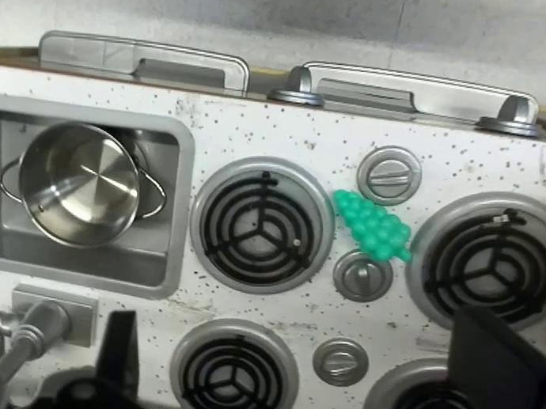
<question>Suppose the robot wants the pot seen at [81, 184] to leave its view as fast as possible. Should it rotate the camera right or left?</question>
<answer>right</answer>
<question>If x were measured leftward from the right edge, which of the pot seen at [81, 184] and the image centre would have the higher x, the object or the centre?</question>
<answer>the object</answer>
